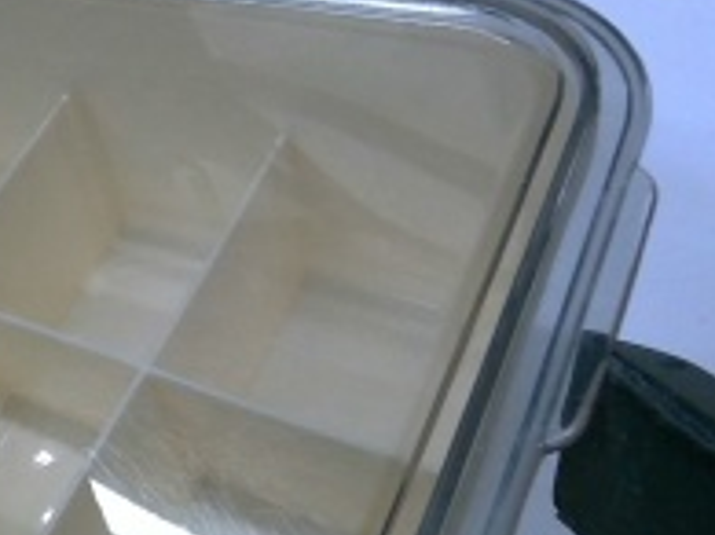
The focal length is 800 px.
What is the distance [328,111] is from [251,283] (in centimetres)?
3.9

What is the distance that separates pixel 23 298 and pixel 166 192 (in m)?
0.046

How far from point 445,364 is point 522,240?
0.022 meters

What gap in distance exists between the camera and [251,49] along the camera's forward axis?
6.40 inches

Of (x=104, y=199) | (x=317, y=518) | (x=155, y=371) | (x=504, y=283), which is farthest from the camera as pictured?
(x=104, y=199)

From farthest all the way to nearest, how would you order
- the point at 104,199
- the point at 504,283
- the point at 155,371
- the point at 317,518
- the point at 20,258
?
the point at 104,199 → the point at 20,258 → the point at 317,518 → the point at 155,371 → the point at 504,283

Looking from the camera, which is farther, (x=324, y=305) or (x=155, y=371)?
(x=324, y=305)

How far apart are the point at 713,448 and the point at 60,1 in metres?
0.155

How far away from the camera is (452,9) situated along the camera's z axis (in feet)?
0.467

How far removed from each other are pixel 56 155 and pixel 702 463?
157 mm

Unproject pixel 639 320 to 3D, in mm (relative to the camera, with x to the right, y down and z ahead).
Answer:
(62, 13, 196)

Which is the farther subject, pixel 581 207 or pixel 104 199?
pixel 104 199

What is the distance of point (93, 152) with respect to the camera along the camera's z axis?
19.8 centimetres

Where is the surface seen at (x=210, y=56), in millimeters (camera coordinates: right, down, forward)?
(-31, -44, 167)

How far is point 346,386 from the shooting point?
0.614ft

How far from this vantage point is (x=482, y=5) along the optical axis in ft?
0.462

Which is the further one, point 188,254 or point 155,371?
point 188,254

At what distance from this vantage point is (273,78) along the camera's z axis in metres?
0.165

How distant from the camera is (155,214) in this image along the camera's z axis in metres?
0.211

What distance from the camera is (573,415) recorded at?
9.6 centimetres

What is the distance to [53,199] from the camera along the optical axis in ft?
0.622

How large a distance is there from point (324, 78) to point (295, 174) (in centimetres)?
2.5

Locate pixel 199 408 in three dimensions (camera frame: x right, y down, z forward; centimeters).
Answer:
(-2.8, 2.5, 14.0)
